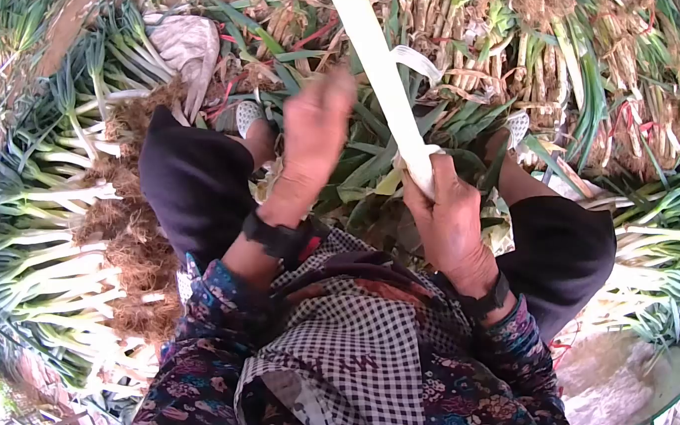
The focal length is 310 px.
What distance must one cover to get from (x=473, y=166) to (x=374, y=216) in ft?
0.926

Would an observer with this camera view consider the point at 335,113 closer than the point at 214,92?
Yes

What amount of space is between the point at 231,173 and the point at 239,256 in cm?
17.4

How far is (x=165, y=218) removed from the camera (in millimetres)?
376

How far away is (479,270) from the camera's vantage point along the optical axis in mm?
292

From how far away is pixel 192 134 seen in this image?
1.281 ft

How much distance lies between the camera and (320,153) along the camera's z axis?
29.8 cm

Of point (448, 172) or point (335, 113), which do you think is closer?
point (448, 172)

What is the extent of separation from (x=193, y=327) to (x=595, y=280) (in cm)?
57.5

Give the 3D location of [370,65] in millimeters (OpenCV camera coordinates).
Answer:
(25, -118, 223)

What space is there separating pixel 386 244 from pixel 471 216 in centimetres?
34.0

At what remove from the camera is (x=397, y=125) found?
254 millimetres

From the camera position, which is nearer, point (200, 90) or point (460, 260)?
point (460, 260)

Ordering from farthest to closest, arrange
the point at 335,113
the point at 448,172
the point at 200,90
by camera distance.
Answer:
the point at 200,90, the point at 335,113, the point at 448,172

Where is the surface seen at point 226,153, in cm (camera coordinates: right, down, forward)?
(-16.7, -8.7, 42.2)

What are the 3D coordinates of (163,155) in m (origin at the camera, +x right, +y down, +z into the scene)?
(-0.245, -0.079, 0.368)

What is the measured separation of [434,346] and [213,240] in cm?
30.9

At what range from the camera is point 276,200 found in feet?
0.997

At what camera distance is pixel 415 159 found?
10.55 inches

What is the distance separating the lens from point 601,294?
2.027 feet

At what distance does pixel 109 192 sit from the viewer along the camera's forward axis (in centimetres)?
52.9

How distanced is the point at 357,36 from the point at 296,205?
17.3 cm

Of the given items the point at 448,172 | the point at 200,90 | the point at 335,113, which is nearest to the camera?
the point at 448,172
